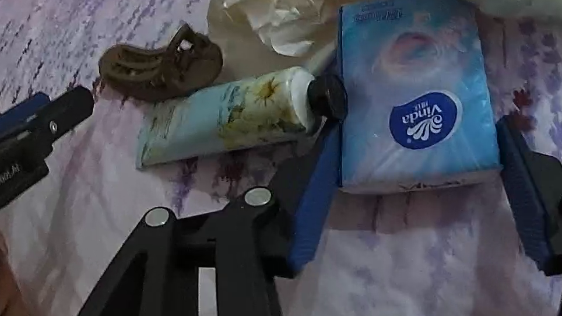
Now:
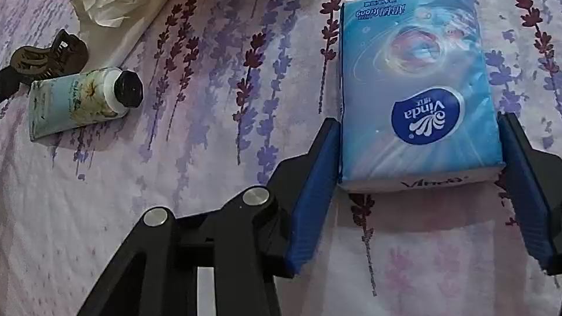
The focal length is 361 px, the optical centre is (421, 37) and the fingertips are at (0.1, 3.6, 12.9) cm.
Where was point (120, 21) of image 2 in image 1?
[305, 47]
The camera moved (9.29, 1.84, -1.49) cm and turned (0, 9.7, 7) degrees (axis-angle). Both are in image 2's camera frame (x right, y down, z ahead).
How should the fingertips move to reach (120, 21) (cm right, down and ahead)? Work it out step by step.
Same point in image 1: (305, 47)
Lens distortion: too large to triangulate
Depth by eye ≈ 14.2 cm
Right of the camera ≈ -16.0 cm
Down from the camera ≈ -0.9 cm
From the fingertips = (right, down, depth) - fingertips = (-16.0, -0.9, 14.2) - (0.1, 3.6, 12.9) = (-16.1, -4.5, 1.3) cm
Between the fingers? no
